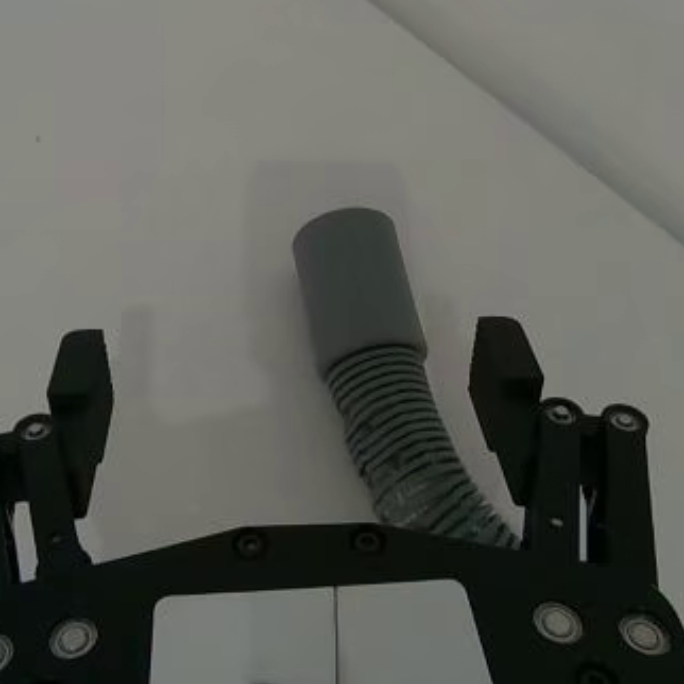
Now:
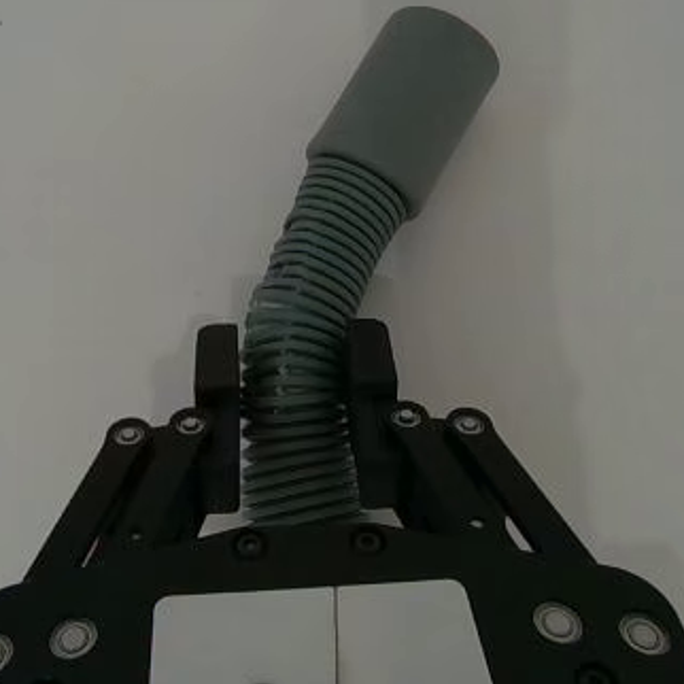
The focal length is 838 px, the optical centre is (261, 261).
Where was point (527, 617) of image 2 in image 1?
on the gripper
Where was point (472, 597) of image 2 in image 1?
on the gripper
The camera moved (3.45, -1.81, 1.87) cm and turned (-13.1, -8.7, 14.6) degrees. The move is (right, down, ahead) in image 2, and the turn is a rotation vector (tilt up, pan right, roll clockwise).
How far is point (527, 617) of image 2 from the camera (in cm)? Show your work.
Same point in image 1: it moves with the camera, so can't triangulate
Estimated depth: about 10.6 cm
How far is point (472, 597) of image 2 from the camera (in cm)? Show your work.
Same point in image 1: it moves with the camera, so can't triangulate
Estimated depth: about 10.9 cm
